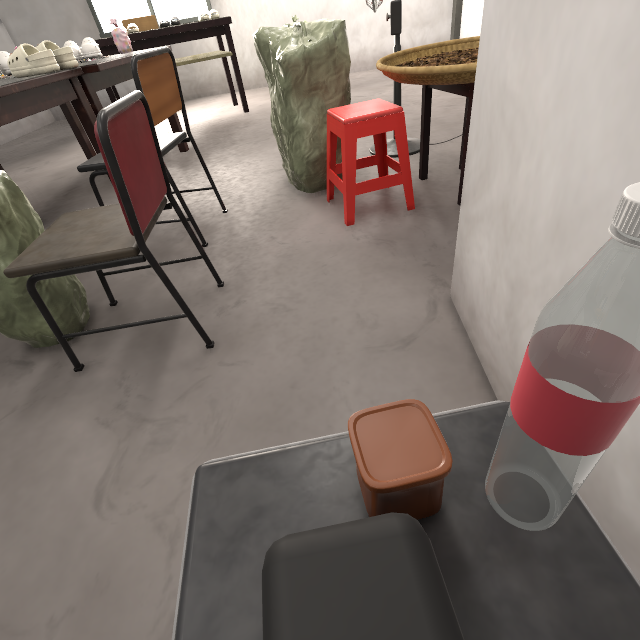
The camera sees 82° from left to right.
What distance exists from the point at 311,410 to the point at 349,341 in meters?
0.290

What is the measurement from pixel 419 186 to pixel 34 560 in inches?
86.16

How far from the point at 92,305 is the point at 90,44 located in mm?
2438

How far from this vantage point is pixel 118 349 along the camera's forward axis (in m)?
1.357

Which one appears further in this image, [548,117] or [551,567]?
[548,117]

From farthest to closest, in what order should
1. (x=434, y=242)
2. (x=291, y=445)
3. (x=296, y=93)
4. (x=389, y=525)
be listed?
1. (x=296, y=93)
2. (x=434, y=242)
3. (x=291, y=445)
4. (x=389, y=525)

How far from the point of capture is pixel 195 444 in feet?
3.288

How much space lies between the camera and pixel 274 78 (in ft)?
6.440

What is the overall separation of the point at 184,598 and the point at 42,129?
7453 mm

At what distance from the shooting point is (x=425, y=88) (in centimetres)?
186.1

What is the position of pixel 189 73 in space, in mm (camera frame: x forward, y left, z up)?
(5735, 2033, 3840)

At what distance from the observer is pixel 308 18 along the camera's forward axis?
17.429 ft

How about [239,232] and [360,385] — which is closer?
[360,385]

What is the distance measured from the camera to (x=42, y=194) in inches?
118.38

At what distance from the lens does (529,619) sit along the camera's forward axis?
298mm

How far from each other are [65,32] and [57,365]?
6.595 meters

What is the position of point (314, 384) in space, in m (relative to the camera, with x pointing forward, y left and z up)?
(1.105, 0.016, -0.194)

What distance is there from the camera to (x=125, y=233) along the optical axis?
111.0cm

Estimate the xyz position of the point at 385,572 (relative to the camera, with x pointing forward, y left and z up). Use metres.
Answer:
(0.209, -0.037, -0.144)

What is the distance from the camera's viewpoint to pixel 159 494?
907mm

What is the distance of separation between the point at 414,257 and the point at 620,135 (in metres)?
1.092

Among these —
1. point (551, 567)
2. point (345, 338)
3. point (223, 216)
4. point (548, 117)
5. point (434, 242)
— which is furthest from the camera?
point (223, 216)

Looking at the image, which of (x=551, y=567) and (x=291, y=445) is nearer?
(x=551, y=567)
